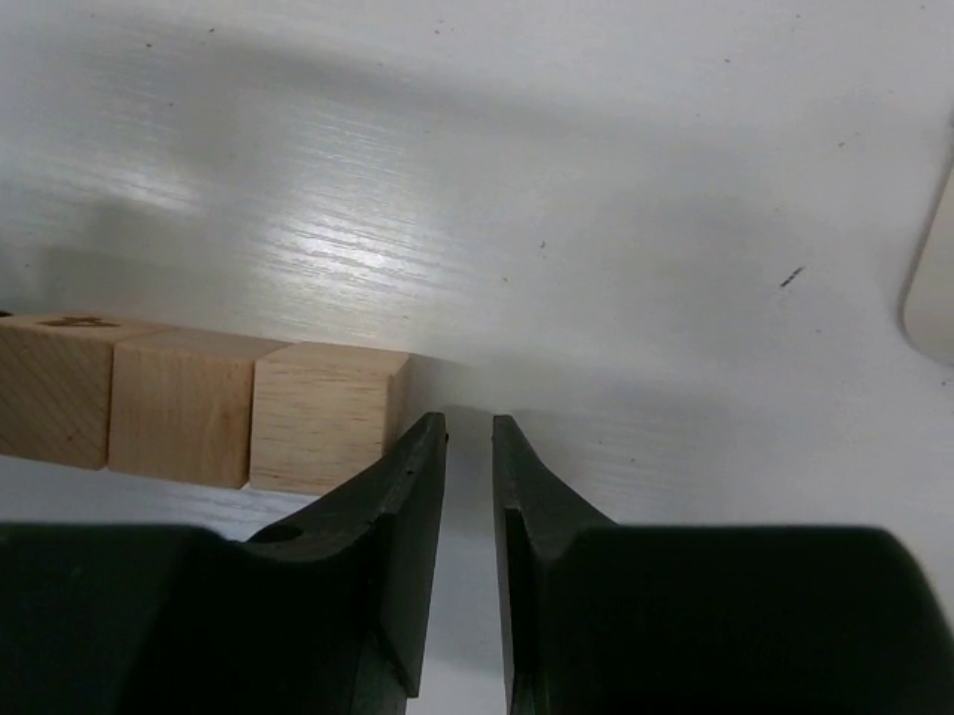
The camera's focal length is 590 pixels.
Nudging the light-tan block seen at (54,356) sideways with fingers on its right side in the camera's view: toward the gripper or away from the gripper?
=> away from the gripper
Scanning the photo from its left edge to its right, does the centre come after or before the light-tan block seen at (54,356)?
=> after
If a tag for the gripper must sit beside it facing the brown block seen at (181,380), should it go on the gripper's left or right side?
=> left
